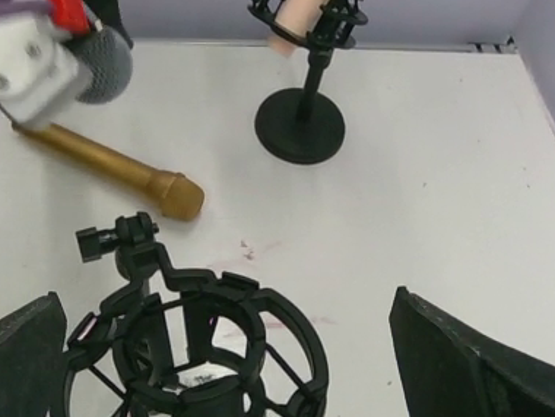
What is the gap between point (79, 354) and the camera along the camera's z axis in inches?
8.02

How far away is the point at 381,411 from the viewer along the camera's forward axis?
54.3 centimetres

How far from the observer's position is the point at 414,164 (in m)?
0.710

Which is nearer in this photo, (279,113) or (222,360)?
(222,360)

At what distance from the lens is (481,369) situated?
0.309 feet

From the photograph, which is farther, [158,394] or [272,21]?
[272,21]

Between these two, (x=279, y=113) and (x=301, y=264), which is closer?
(x=301, y=264)

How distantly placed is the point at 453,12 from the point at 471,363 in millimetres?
836

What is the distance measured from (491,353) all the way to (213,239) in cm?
52.5

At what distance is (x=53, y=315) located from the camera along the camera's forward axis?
138 millimetres

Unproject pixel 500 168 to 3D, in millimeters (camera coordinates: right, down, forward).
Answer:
(277, -49, 728)

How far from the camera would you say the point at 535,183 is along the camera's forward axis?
72.4 cm

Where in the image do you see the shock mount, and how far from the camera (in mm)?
(194, 413), 182 mm

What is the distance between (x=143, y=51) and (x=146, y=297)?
1.952 ft

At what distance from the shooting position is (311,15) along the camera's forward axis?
49.7cm

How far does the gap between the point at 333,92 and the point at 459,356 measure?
2.211 ft

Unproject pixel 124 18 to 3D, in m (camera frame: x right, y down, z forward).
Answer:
(-0.205, -0.254, 0.769)

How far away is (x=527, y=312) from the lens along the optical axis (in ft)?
2.055
